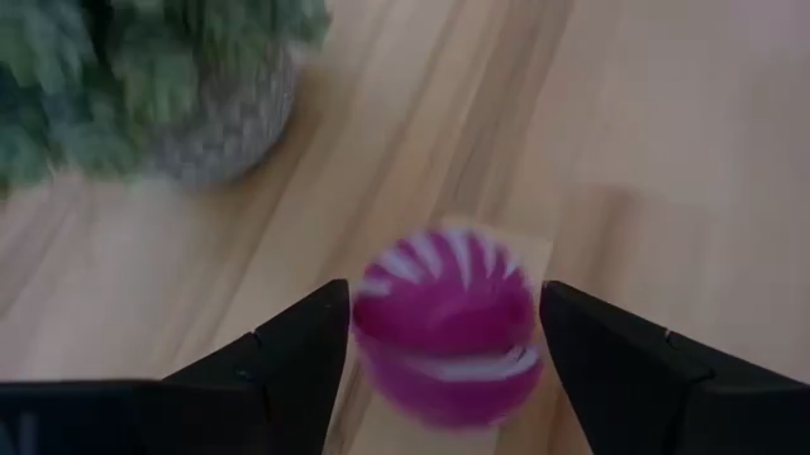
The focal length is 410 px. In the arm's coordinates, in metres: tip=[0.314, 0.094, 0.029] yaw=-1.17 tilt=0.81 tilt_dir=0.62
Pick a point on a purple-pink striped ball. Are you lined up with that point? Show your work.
Purple-pink striped ball: at (446, 326)
Spot straight below the gripper: (445, 302)
Offset right in the picture ≈ 0.001 m
Offset up in the picture ≈ -0.008 m
Picture right, in the arm's axes = (cos(yaw), sin(yaw)) = (cos(-1.17), sin(-1.17)) = (0.390, -0.921)
Picture up, in the arm's axes = (-sin(yaw), cos(yaw)) = (0.921, 0.390)
Move = offset right × picture right + offset up × picture up = 0.001 × (0.390, -0.921) + (-0.008) × (0.921, 0.390) = (-0.007, -0.004) m
Target = tip + move = (0.314, 0.094) + (-0.007, -0.004) = (0.307, 0.090) m
Length of the move = √((-0.007)² + (-0.004)²) = 0.008 m
Lined up (within 0.02 m)? 0.008 < 0.02, so yes
